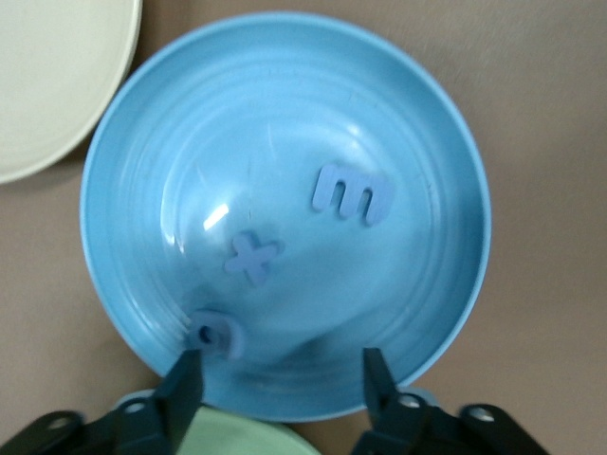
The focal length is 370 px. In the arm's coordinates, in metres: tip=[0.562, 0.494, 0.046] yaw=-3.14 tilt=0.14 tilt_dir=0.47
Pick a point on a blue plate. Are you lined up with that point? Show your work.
Blue plate: at (285, 184)
Where the gripper would land: (295, 321)
Gap right in the image: about -0.004 m
Gap up in the image: about 0.076 m
Image right, in the arm's axes = (cos(yaw), sin(yaw)) = (cos(-3.14), sin(-3.14)) = (-1.000, -0.002)
Image up, in the arm's axes = (-sin(yaw), cos(yaw)) = (0.002, -1.000)
Move = gap right * image right + gap up * image up = -0.004 * (-1.000, -0.002) + 0.076 * (0.002, -1.000) = (0.004, -0.076) m
New position = tip + move = (0.562, 0.494) + (0.004, -0.076) = (0.566, 0.418) m
Distance to move = sqrt(0.004^2 + (-0.076)^2) = 0.076 m
Lined up (within 0.02 m)? 0.076 >= 0.02, so no
